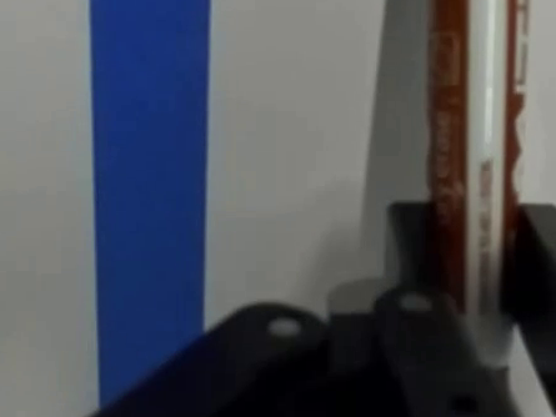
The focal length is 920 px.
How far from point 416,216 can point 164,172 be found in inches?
2.26

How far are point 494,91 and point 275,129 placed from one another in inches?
1.93

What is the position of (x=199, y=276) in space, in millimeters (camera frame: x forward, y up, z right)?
(199, -15, -17)

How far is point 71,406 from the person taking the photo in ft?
0.698

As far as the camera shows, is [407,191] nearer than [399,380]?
No

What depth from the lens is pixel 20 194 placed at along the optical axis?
19.3 cm

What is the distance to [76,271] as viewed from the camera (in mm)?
200

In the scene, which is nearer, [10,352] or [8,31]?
[8,31]

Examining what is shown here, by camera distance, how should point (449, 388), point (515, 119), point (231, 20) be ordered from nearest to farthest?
point (449, 388), point (515, 119), point (231, 20)

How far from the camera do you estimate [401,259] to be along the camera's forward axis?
0.152 metres

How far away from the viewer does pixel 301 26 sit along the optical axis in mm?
177

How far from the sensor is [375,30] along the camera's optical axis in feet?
0.581

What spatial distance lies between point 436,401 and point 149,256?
0.109m

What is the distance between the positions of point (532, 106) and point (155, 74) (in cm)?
7.6

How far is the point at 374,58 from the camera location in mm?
179

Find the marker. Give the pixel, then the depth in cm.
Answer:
(480, 63), 15.4 cm

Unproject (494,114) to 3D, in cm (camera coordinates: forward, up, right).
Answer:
(15.5, 1.6, 3.7)

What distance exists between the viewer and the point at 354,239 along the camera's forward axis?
194 mm
